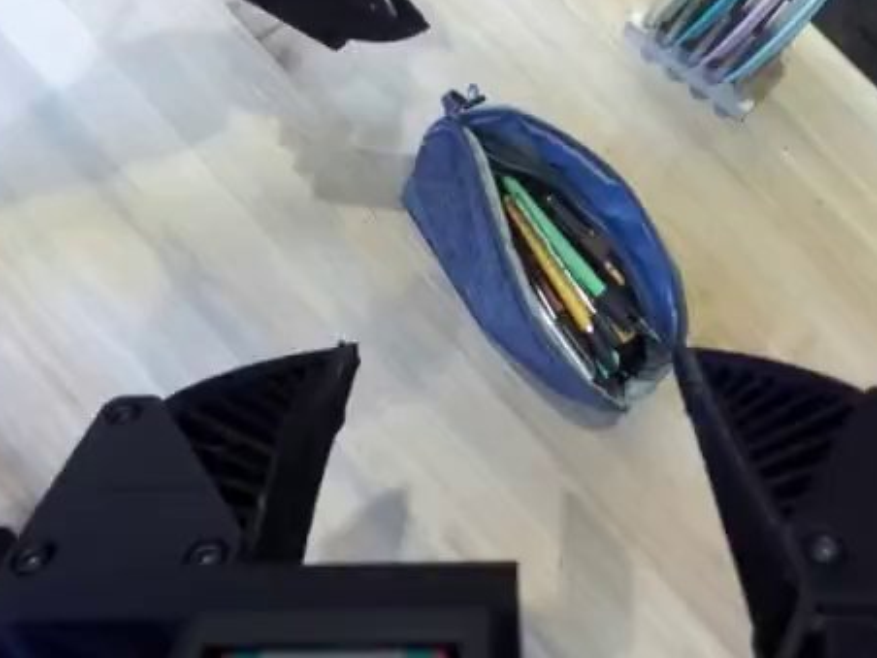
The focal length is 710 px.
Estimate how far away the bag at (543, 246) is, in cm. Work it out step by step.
Actual size ≈ 13.8 cm
Endpoints: (473, 317), (616, 175)
Size in pixels = √((616 - 473)² + (317 - 175)²) = 202 px
Distance = focal length × actual size / size in pixels = 710 × 13.8 / 202 = 48.5 cm
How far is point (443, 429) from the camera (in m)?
0.484
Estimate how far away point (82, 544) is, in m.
0.111
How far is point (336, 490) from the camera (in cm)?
46.1
